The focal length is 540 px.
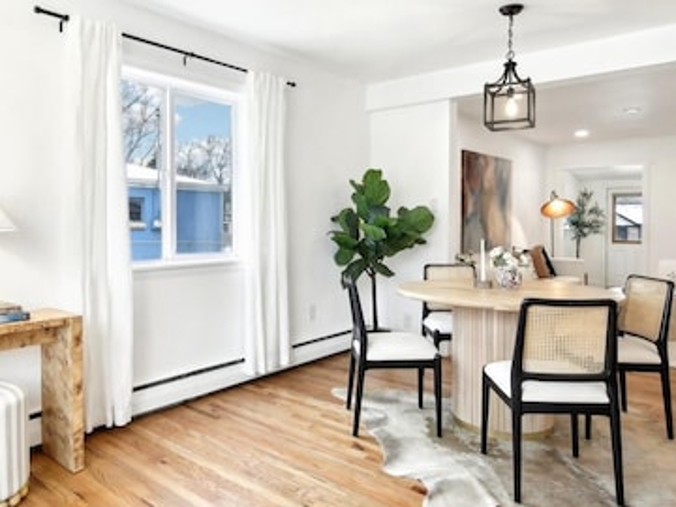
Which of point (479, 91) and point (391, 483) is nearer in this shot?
point (391, 483)

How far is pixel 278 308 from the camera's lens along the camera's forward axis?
4.41 metres

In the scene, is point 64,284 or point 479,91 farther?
point 479,91

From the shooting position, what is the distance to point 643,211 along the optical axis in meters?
8.37

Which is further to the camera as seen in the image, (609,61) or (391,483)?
(609,61)

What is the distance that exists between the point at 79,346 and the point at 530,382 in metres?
2.20

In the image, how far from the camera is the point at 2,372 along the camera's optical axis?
9.09 ft

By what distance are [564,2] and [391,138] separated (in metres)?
2.22

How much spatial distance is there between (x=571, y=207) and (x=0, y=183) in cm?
709

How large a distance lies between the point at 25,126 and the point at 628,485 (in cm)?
355

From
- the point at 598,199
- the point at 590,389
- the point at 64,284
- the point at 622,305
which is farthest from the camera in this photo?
the point at 598,199

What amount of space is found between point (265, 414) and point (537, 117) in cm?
509

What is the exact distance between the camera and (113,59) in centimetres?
313

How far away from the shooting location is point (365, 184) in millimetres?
4868

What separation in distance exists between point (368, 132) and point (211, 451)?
3647mm

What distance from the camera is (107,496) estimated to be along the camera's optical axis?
2.44m

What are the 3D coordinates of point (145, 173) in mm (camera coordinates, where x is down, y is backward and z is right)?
(-555, -3621, -1340)

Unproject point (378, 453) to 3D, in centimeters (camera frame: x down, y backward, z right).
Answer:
(107, -297, 21)

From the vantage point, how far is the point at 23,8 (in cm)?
279

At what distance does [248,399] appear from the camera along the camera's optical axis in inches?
152

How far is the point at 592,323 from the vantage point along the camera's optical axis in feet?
8.13

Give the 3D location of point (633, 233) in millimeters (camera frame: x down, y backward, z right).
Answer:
(-361, -9712, 5058)

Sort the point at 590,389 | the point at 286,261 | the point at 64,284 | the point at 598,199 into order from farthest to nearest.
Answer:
the point at 598,199 > the point at 286,261 > the point at 64,284 > the point at 590,389
